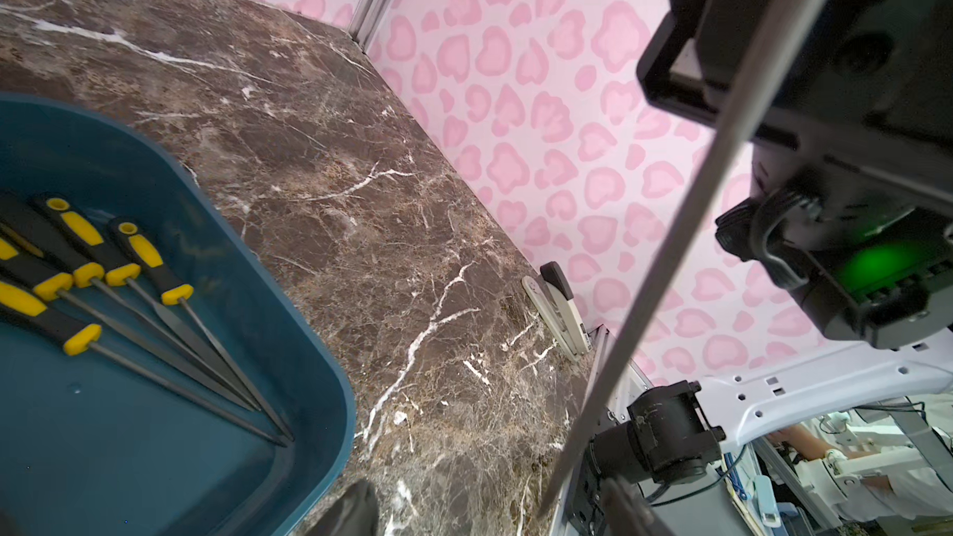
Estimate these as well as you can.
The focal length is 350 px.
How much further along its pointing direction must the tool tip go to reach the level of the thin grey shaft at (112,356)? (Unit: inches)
4.0in

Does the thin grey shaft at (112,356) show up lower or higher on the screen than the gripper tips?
higher

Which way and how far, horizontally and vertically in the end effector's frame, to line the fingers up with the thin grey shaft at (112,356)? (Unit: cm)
left: 21.2cm and down: 2.6cm

